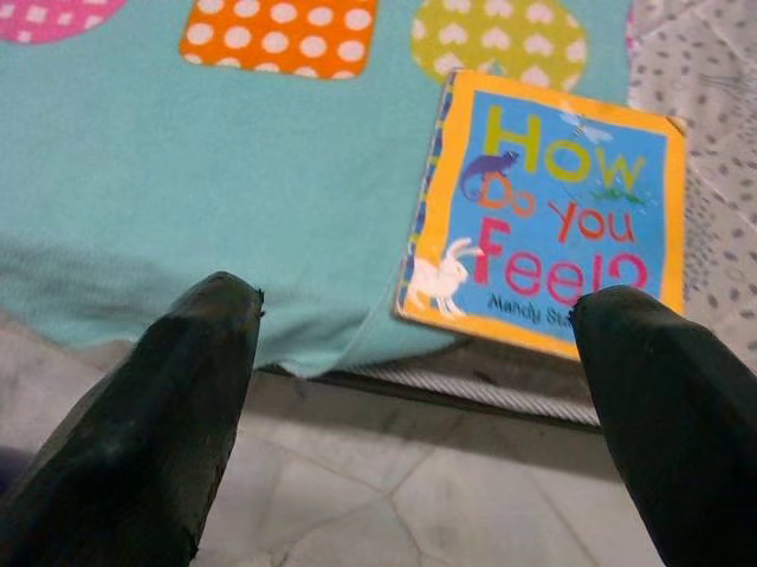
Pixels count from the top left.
1. For my lab report, what is the width of the book?
Probably around 144 millimetres.
